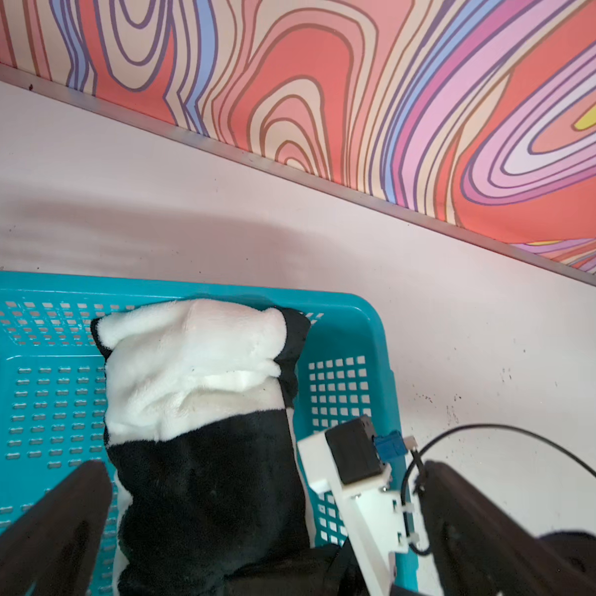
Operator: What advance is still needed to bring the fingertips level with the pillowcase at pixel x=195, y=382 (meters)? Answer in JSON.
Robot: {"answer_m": 0.130}
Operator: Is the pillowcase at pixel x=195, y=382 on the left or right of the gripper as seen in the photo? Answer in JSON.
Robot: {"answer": "left"}
